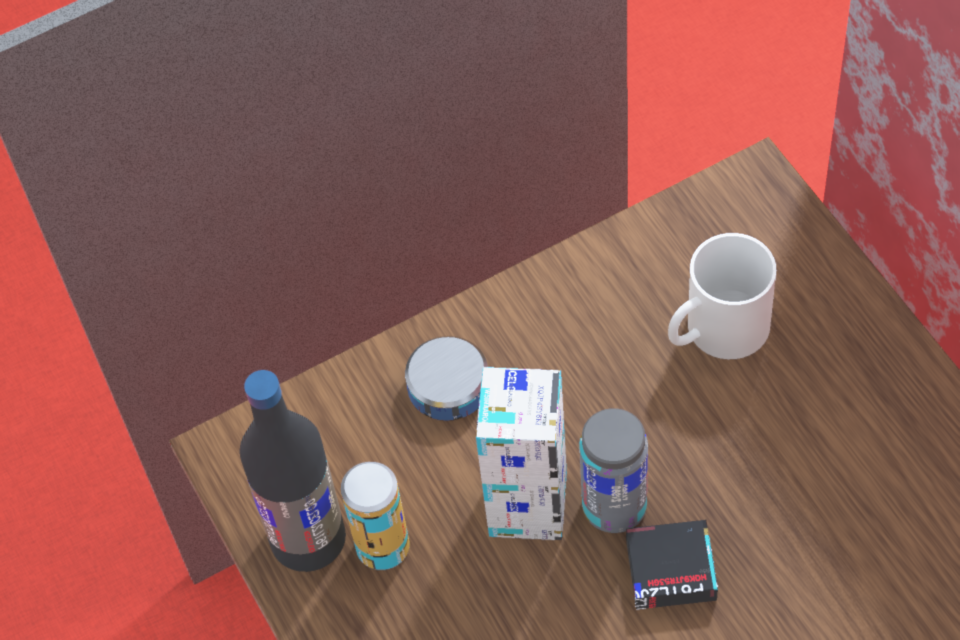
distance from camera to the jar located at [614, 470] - 1.92 m
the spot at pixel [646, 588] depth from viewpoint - 1.96 m
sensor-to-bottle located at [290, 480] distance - 1.87 m
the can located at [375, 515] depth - 1.92 m
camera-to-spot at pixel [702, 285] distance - 2.14 m
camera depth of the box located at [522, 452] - 1.88 m
